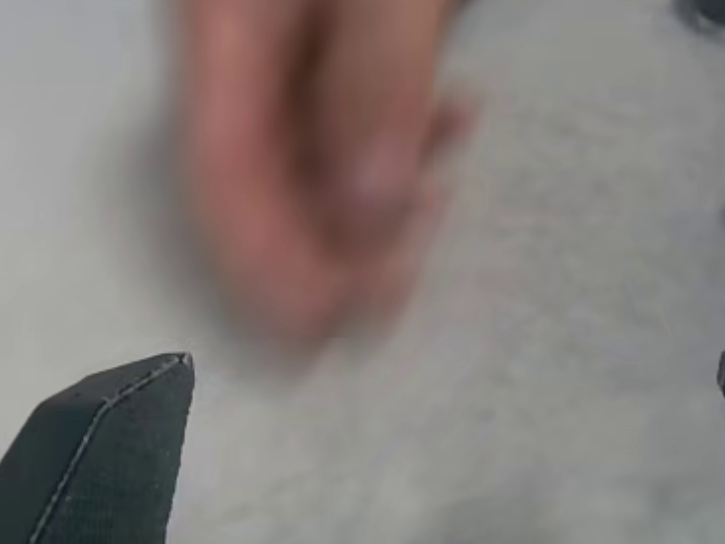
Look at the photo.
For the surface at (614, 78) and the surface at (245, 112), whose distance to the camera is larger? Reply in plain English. That's the surface at (614, 78).
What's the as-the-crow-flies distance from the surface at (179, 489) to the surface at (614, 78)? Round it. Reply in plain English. Estimated: 17 centimeters.
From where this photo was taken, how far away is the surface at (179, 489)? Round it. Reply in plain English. About 13 centimeters.
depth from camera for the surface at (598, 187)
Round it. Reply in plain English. The camera is 19 centimeters from the surface at (598, 187).
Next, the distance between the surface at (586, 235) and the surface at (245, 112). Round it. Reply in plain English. Straight line: 8 centimeters.
